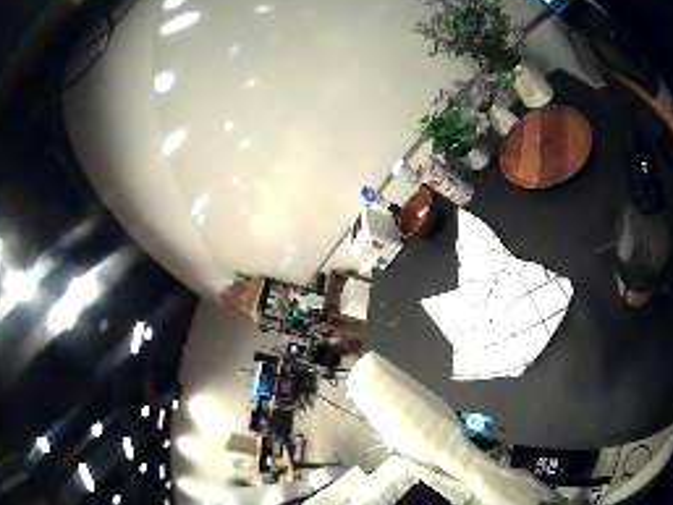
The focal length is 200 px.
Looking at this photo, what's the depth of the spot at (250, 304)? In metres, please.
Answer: 2.437 metres
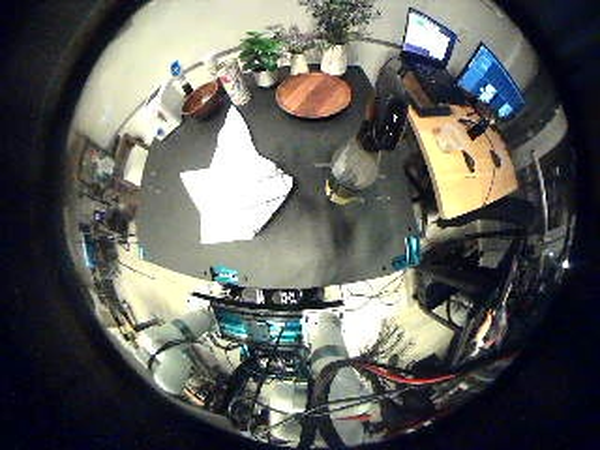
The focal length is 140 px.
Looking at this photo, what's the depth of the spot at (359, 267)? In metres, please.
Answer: 0.333 metres
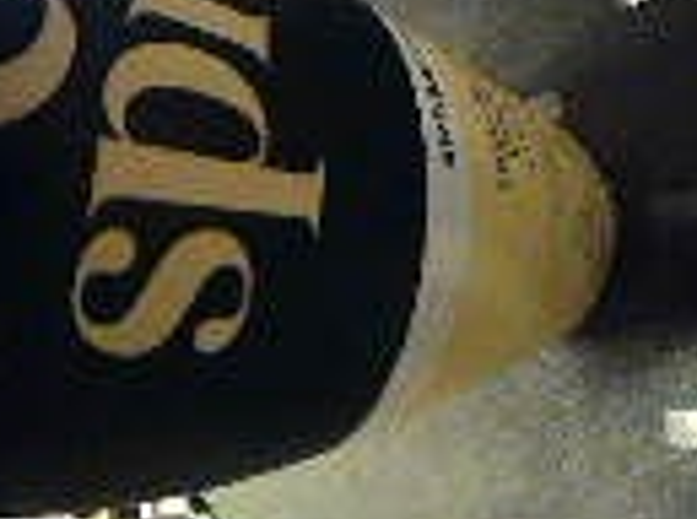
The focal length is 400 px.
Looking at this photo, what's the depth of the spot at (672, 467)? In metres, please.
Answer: 0.087 metres
